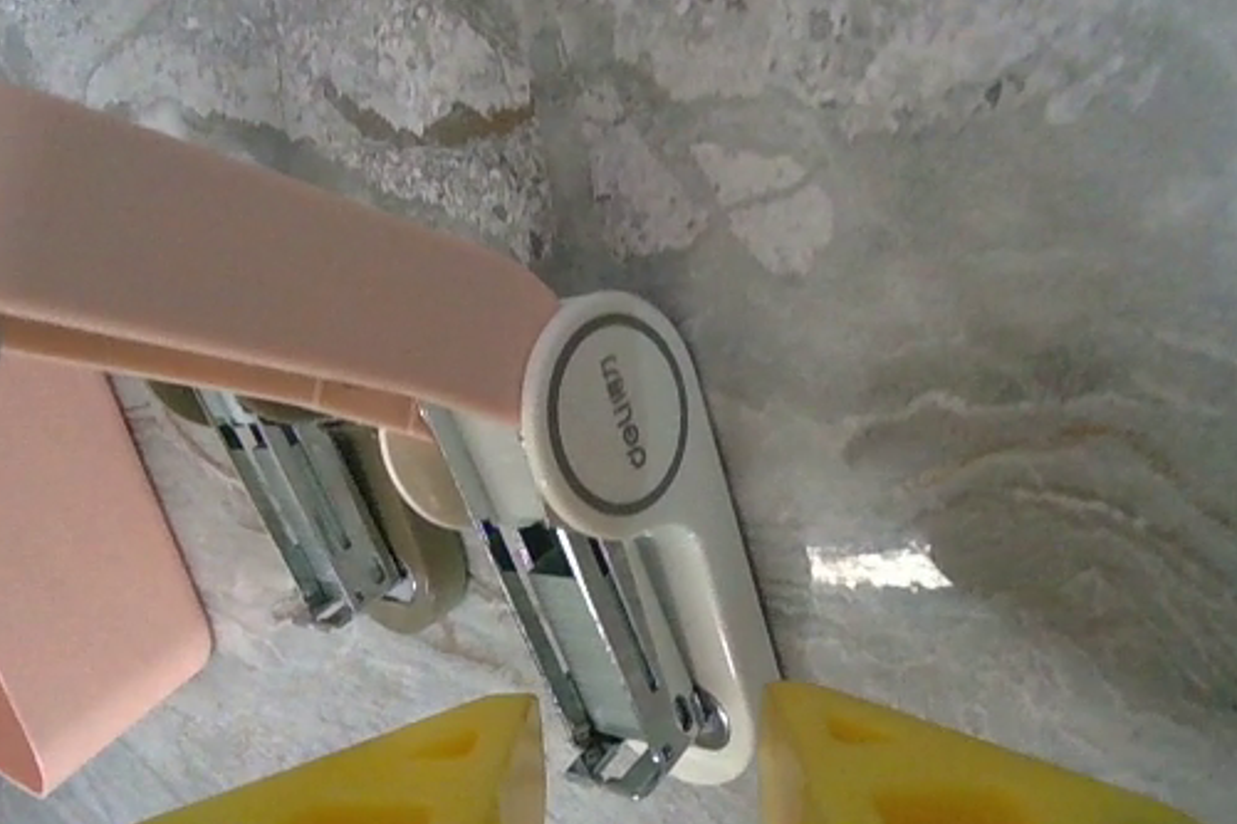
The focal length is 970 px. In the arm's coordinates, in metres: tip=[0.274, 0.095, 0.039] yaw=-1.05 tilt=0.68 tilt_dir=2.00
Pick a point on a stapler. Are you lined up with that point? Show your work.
Stapler: at (30, 223)
Spot straight below the gripper: (798, 596)
Error right in the picture ≈ -0.024 m
Error up in the picture ≈ 0.054 m
Picture right, in the arm's axes = (cos(yaw), sin(yaw)) = (cos(-1.05), sin(-1.05)) = (0.498, -0.867)
Picture up, in the arm's axes = (-sin(yaw), cos(yaw)) = (0.867, 0.498)
Move = error right × picture right + error up × picture up = -0.024 × (0.498, -0.867) + 0.054 × (0.867, 0.498) = (0.035, 0.048) m
Goal = tip + move = (0.274, 0.095) + (0.035, 0.048) = (0.309, 0.143) m
Length of the move = √(0.035² + 0.048²) = 0.059 m
Lined up (within 0.02 m)? 0.059 ≥ 0.02, so no
